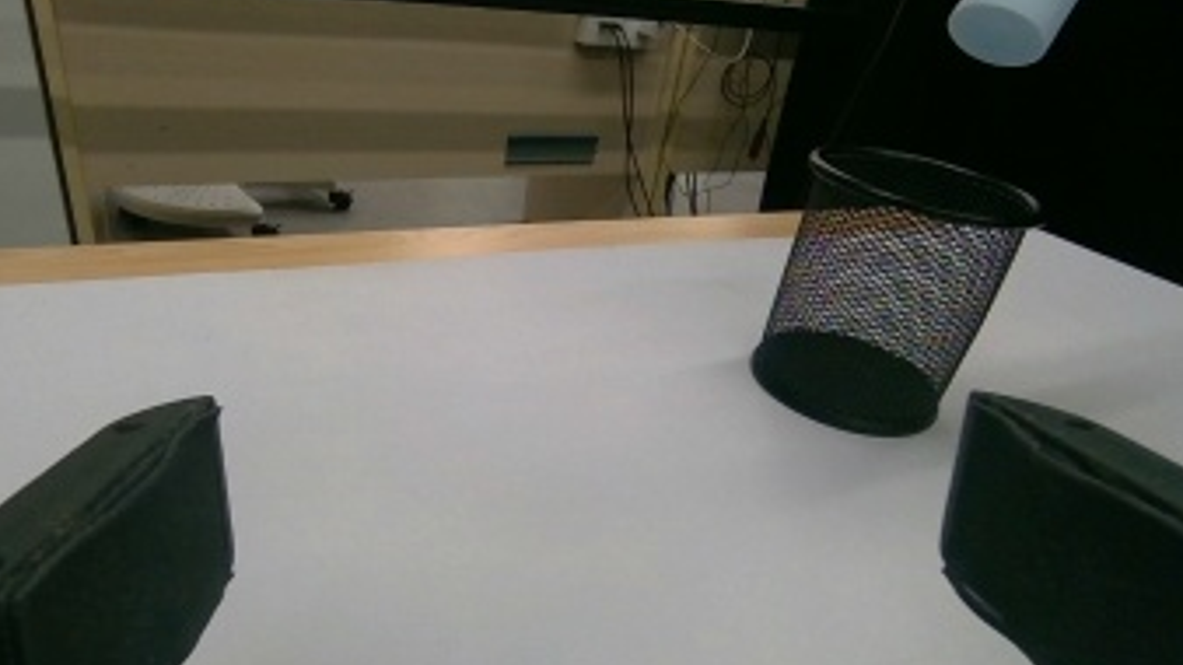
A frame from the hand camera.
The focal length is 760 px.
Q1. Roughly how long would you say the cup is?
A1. ~12.3 cm.

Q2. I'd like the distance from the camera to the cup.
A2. ~27.2 cm.

